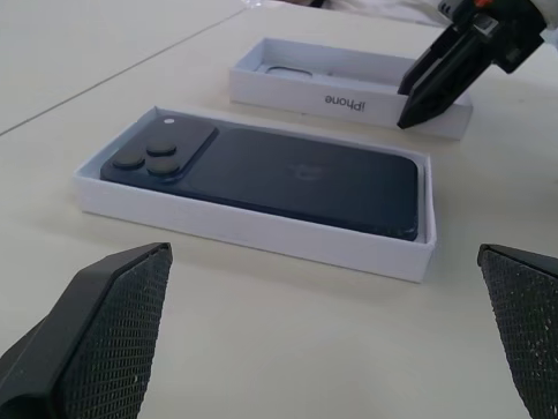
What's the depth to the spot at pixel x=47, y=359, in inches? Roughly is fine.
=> 2
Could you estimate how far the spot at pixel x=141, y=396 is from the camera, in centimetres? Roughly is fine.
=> 8
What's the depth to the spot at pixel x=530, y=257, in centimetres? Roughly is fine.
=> 9
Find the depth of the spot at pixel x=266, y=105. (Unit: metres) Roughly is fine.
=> 0.37
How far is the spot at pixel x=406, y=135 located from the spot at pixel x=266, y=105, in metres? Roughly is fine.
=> 0.11
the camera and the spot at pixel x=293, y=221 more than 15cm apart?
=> Yes
